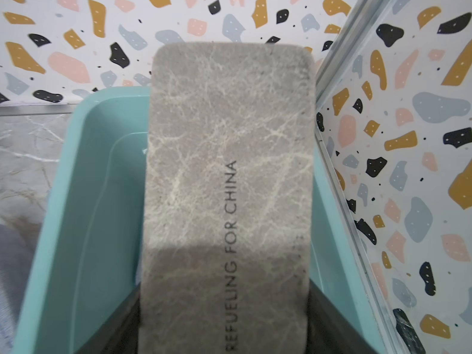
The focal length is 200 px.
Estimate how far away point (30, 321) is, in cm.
12.0
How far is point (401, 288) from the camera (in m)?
0.328
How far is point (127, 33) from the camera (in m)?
0.317
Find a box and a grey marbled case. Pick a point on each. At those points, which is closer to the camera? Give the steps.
Box: at (66, 212), depth ~ 14.9 cm
Grey marbled case: at (228, 149), depth ~ 7.3 cm
Compare the depths: 7.3 < 14.9
Answer: grey marbled case
